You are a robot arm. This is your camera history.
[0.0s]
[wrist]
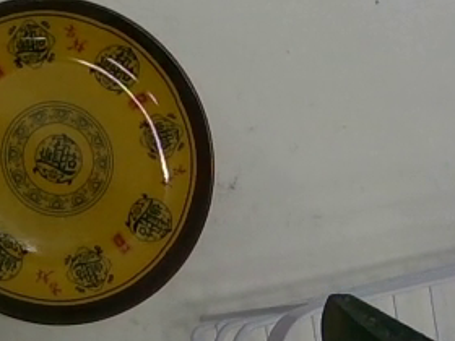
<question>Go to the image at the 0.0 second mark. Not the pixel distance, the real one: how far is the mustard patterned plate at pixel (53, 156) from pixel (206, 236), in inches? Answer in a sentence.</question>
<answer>It comes to 3.6 in.</answer>
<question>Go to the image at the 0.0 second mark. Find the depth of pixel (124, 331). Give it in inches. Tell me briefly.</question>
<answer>Estimated at 12.0 in.</answer>
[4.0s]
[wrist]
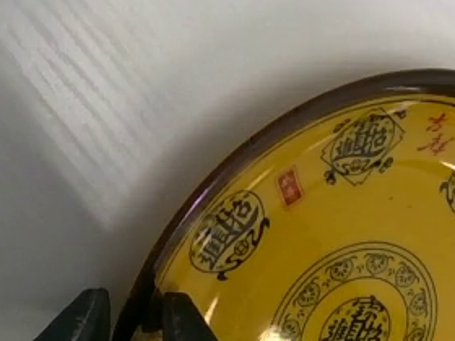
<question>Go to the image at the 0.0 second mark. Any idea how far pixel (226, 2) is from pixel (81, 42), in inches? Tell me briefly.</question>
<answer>About 3.6 in.</answer>
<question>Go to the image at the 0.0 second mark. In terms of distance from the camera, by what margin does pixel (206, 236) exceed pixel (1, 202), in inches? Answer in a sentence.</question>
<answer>It's 2.2 in farther away.</answer>
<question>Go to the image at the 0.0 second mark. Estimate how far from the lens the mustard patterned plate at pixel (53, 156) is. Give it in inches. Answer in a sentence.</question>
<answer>Its depth is about 11.6 in.</answer>
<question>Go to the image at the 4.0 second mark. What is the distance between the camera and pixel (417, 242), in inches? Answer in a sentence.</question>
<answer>Pixel (417, 242) sits about 6.8 in away.</answer>
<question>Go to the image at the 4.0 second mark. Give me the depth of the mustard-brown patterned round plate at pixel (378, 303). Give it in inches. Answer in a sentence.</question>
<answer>It's about 6.8 in away.</answer>
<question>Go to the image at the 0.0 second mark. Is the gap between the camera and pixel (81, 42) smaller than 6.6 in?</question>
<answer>No</answer>
